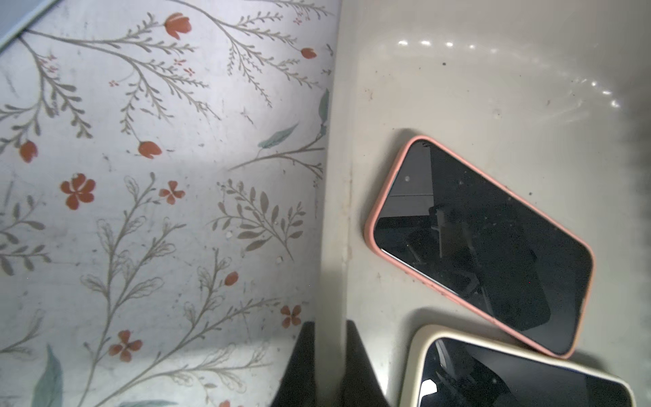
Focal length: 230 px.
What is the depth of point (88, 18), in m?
0.132
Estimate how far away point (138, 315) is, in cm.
11.8
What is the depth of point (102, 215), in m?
0.121
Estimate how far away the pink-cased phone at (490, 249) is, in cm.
13.3
